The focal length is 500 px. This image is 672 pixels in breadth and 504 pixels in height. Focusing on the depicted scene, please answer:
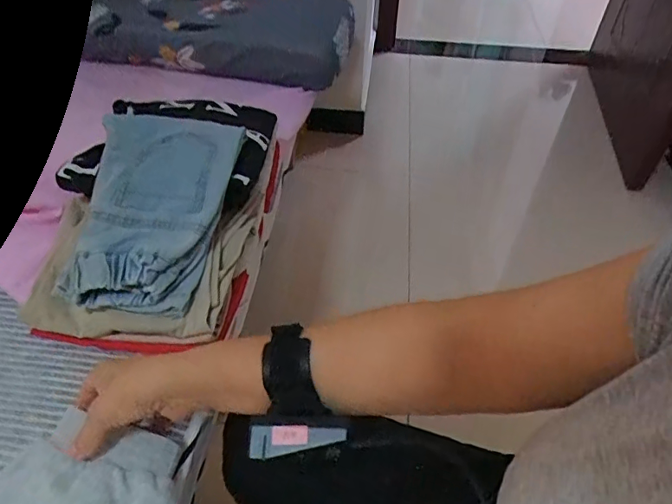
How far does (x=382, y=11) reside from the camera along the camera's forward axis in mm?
2025

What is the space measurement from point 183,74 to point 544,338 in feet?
2.778

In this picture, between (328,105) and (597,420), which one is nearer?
(597,420)

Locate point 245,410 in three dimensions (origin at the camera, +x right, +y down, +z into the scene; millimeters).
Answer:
(-67, 117, 369)

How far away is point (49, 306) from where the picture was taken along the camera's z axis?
495mm

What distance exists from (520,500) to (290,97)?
766 millimetres

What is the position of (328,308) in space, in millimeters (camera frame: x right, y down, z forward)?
(-24, 181, 1596)

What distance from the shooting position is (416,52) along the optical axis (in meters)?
2.333

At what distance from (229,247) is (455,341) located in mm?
299

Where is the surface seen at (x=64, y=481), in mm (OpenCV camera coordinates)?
(-206, 174, 378)

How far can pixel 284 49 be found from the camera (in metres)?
0.948

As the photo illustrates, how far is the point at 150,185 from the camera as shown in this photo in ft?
1.764

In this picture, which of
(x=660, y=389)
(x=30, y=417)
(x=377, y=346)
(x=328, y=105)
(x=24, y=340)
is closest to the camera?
(x=660, y=389)

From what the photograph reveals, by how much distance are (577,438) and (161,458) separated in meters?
0.316

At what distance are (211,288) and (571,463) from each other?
0.360 metres

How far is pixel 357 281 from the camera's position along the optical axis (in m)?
1.546

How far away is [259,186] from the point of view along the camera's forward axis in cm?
61.9

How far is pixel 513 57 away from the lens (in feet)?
7.035

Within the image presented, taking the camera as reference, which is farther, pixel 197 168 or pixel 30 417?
pixel 197 168

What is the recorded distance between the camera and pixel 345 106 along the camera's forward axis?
154.6cm

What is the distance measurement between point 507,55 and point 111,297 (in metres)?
2.095

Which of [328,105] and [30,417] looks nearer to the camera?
[30,417]

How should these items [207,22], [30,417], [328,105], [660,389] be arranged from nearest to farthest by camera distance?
[660,389] < [30,417] < [207,22] < [328,105]
